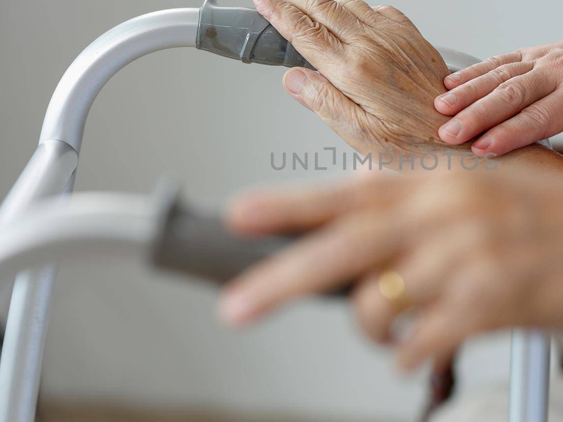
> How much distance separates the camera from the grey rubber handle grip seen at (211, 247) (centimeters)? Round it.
Approximately 50 centimeters
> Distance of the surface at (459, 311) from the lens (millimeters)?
Approximately 494 millimeters
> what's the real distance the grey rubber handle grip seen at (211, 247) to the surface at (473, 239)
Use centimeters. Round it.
Approximately 12 centimeters
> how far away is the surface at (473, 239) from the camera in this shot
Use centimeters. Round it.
Approximately 50 centimeters
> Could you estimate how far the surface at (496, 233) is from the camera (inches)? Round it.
Approximately 20 inches
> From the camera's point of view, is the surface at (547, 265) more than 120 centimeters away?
No
